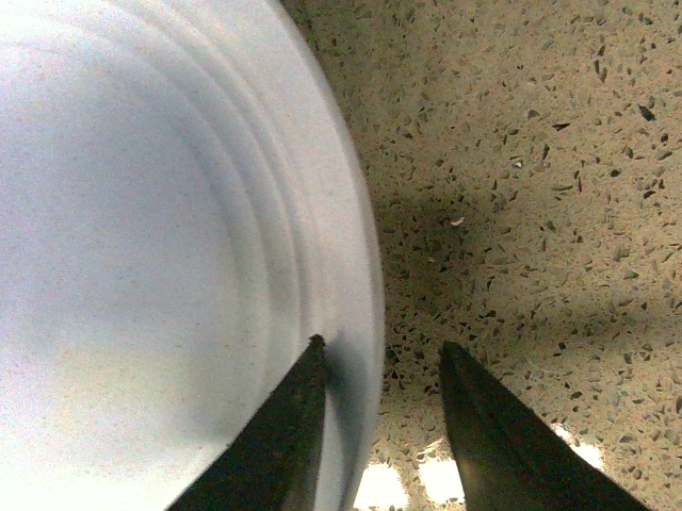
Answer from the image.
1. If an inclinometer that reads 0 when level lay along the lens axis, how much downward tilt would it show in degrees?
about 85 deg
